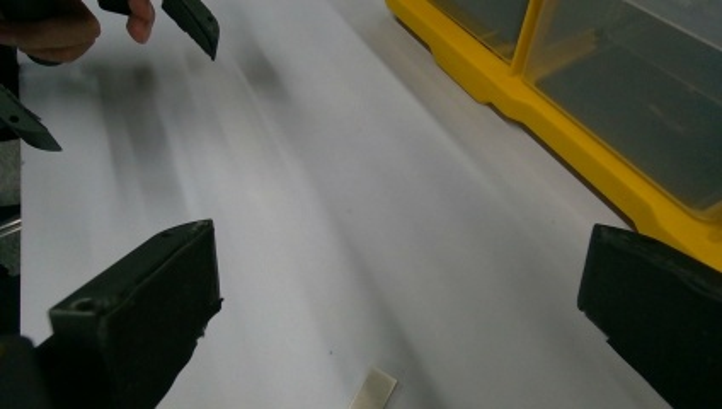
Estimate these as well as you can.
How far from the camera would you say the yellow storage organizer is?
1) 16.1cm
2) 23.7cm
1) 16.1cm

